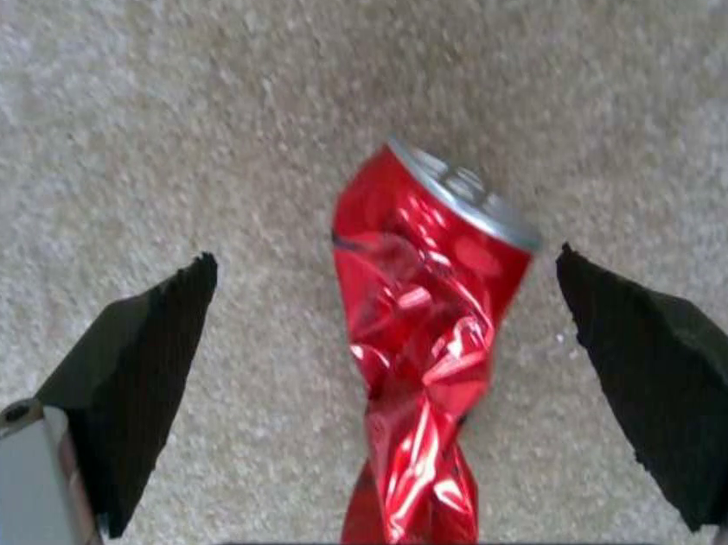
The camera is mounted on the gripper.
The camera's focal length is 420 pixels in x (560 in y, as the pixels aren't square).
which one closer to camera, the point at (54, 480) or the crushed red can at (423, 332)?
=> the point at (54, 480)
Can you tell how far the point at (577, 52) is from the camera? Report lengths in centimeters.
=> approximately 14.4 cm
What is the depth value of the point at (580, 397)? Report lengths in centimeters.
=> approximately 19.5 cm
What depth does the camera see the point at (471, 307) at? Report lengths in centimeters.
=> approximately 11.8 cm
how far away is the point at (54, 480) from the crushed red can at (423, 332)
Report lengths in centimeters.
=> approximately 9.1 cm
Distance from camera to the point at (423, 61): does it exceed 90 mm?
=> yes
